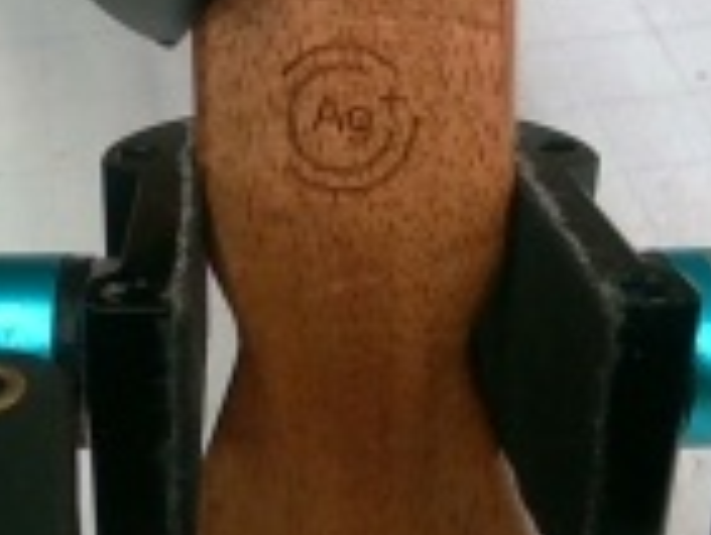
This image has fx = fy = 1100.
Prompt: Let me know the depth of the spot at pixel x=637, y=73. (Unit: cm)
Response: 25.5 cm

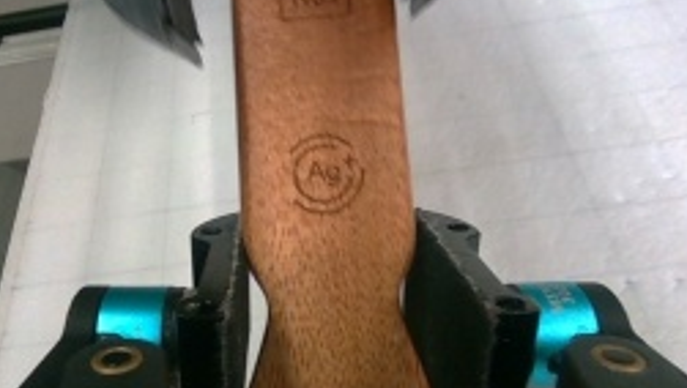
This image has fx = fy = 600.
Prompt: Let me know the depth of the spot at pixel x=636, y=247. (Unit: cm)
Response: 16.0 cm

